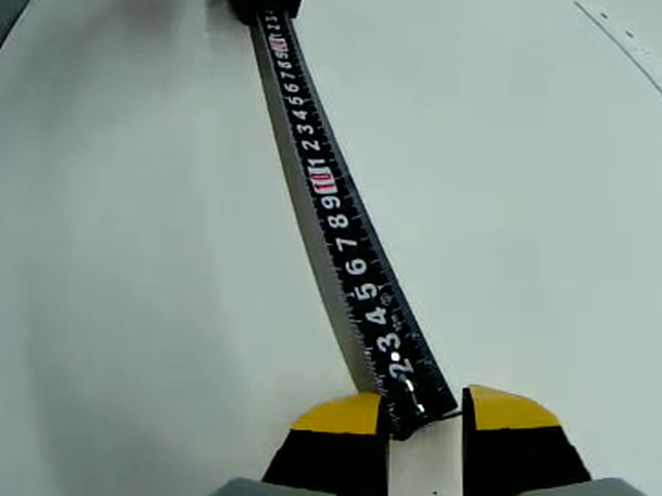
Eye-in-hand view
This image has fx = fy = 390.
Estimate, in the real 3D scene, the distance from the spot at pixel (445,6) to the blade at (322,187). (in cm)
Around 19.7 centimeters.

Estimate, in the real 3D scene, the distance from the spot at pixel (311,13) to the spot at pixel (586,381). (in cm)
Around 26.5 centimeters.

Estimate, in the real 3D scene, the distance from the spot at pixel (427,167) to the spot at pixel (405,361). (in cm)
Around 9.3 centimeters.

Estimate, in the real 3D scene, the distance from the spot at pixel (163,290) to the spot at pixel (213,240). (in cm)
Around 2.9 centimeters.

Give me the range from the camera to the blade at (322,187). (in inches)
Around 6.1 inches.

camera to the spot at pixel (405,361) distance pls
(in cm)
Around 12.3 centimeters.

